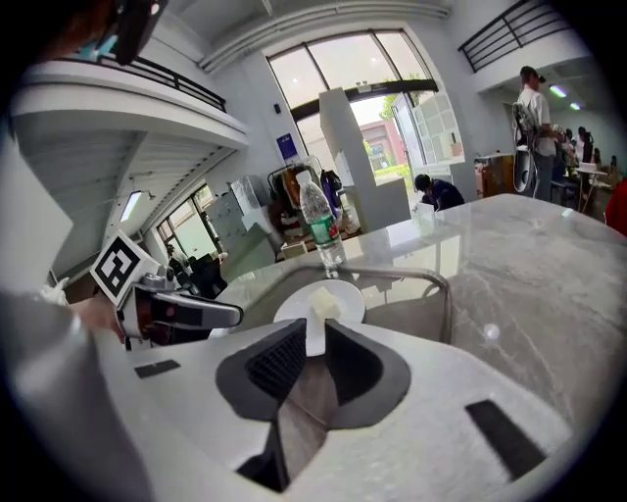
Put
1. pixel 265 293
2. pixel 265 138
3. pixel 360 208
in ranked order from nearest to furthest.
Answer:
pixel 265 293
pixel 360 208
pixel 265 138

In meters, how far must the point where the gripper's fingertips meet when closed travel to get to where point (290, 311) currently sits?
0.18

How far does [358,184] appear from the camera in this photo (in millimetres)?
1489

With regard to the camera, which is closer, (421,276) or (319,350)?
(319,350)

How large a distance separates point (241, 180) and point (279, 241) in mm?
1382

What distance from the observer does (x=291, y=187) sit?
246.5 cm

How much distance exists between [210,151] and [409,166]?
4693 mm

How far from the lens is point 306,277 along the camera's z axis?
0.37 m

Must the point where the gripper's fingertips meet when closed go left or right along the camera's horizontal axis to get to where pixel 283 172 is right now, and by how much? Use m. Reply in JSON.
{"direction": "left", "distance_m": 0.575}

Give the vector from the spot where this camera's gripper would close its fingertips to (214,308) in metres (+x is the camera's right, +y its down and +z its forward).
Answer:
(-0.115, 0.024, 0.043)

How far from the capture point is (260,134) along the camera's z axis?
250.1 centimetres

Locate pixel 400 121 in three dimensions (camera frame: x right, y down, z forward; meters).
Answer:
(2.032, -2.984, 2.650)

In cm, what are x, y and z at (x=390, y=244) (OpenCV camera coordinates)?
(19.6, 0.0, 36.4)

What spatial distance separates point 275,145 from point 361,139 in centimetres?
199.7

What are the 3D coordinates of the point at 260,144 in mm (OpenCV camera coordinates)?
(-1137, -2041, 2573)

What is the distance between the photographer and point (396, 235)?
39.5 cm

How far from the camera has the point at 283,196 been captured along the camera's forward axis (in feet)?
8.44

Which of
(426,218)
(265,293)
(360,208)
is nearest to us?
(265,293)

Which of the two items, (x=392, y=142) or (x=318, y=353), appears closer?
(x=318, y=353)

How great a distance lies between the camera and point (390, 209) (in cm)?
155.8

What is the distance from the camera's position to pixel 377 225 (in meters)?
1.63

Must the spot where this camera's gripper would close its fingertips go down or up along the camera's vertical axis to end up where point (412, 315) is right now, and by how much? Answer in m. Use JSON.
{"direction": "down", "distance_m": 0.045}

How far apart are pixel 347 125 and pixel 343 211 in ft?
5.41

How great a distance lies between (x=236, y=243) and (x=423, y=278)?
129.46 inches

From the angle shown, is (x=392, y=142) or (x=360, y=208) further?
(x=392, y=142)

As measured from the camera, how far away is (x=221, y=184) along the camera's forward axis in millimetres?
2903

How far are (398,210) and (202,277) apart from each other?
8.772 ft
